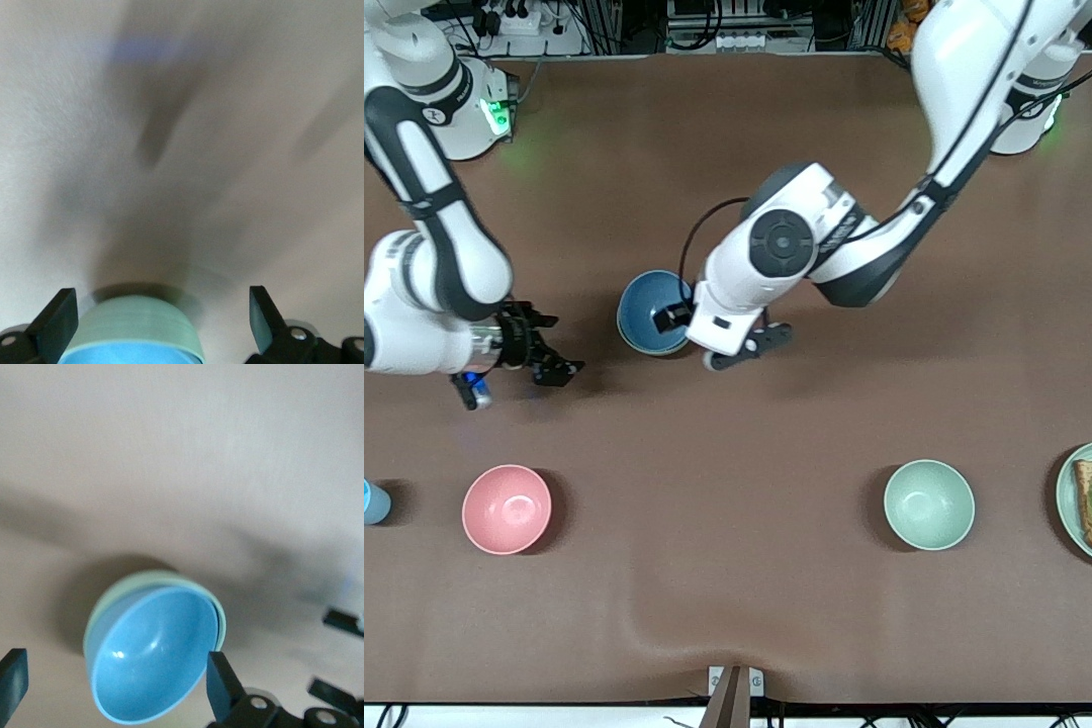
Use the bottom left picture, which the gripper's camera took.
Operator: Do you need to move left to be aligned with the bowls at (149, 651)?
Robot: no
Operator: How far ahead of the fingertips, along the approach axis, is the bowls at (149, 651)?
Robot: approx. 6.3in
